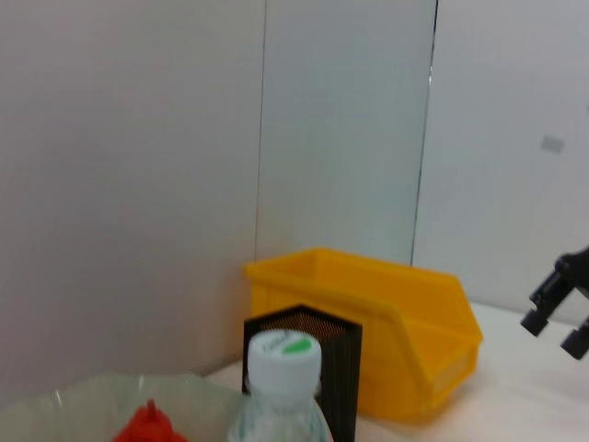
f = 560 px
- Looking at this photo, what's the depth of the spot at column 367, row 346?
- 0.523 meters.
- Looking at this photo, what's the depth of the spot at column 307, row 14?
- 0.665 meters.
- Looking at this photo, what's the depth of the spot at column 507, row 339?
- 0.763 meters.
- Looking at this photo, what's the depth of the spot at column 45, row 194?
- 0.444 meters.
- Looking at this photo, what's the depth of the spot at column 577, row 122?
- 0.804 meters.
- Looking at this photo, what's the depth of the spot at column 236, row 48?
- 0.582 meters.
